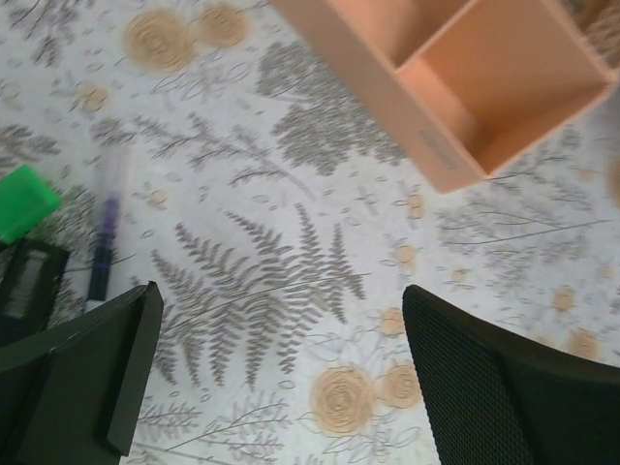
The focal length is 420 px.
Tell me how much farther the gripper must advance to line up with the pen at <110, 176>. Measure in centimeters. Round it.

9

How far do I need to slide sideways to line up with the green highlighter at <11, 207>? Measure in centimeters. Round it. Use signs: + is right.

-13

how far forward along the tool axis is the green highlighter at <11, 207> relative to the finger tips
Measure in centimeters. Round it.

6

Is the pen at <110, 176> on the left or right of the gripper as seen in the photo?

left

